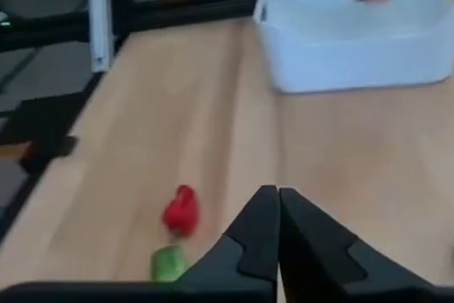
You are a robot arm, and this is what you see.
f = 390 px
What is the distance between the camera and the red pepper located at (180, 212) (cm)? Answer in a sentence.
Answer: The red pepper located at (180, 212) appears at a camera distance of 28 cm.
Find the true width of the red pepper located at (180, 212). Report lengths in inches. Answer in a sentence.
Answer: The red pepper located at (180, 212) measures 1 in across.
